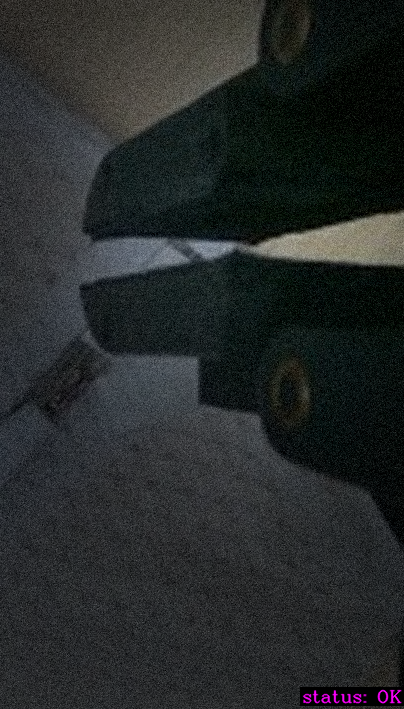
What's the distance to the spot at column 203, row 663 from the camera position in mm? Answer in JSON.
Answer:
{"answer_mm": 169}
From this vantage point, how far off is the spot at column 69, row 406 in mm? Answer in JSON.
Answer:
{"answer_mm": 167}
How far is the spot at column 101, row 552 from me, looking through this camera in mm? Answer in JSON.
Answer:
{"answer_mm": 169}
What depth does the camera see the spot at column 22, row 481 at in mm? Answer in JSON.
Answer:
{"answer_mm": 169}
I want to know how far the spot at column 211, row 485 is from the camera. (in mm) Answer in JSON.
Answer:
{"answer_mm": 168}
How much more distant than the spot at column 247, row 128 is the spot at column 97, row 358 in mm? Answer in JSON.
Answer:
{"answer_mm": 97}
